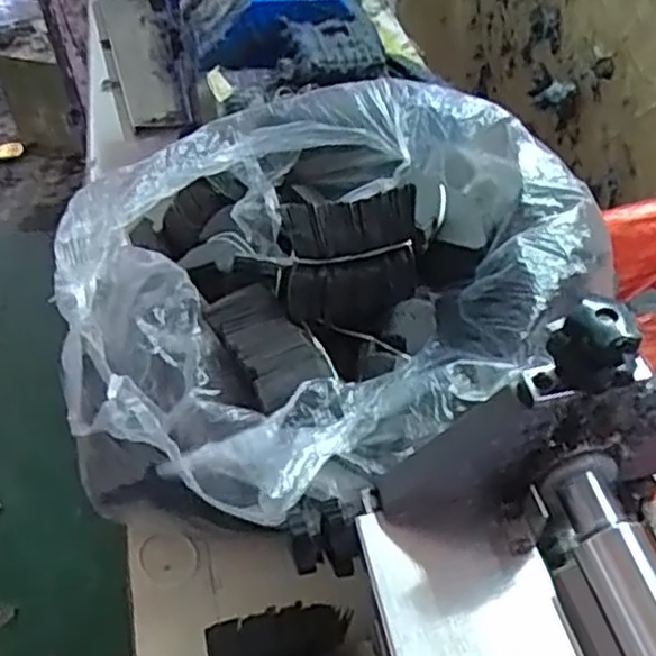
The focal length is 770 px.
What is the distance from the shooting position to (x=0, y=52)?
67.54 inches

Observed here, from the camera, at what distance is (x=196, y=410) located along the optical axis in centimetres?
53.9

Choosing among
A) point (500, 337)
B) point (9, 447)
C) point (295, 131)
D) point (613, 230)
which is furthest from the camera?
point (9, 447)

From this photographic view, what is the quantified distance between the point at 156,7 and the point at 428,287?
78.7 cm

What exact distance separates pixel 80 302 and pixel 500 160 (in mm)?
363

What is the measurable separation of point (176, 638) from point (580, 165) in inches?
34.55

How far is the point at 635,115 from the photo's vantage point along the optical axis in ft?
3.259

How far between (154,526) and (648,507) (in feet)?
1.268

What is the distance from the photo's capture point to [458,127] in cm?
63.8

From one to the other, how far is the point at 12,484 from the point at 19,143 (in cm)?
86.4

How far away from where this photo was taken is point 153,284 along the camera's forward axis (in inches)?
23.56

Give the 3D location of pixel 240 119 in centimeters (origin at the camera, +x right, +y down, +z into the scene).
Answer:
(-7.9, -18.9, 69.3)

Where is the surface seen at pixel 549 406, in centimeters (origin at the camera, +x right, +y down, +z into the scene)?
(12.2, 4.3, 42.9)

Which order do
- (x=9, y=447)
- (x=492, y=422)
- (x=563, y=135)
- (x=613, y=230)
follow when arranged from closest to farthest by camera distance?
(x=492, y=422) → (x=613, y=230) → (x=563, y=135) → (x=9, y=447)

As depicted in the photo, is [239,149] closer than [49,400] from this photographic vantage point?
Yes

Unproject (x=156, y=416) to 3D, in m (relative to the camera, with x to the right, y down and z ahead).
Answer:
(-0.121, 0.062, 0.547)

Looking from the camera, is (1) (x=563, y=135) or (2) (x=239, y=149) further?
(1) (x=563, y=135)

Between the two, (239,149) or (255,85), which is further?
(255,85)

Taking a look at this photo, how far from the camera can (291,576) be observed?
63.4 cm

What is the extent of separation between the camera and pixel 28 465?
152.2 cm

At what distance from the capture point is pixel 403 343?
23.91 inches

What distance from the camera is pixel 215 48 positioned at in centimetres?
82.6

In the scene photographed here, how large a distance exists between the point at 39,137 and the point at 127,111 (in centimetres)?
92.6
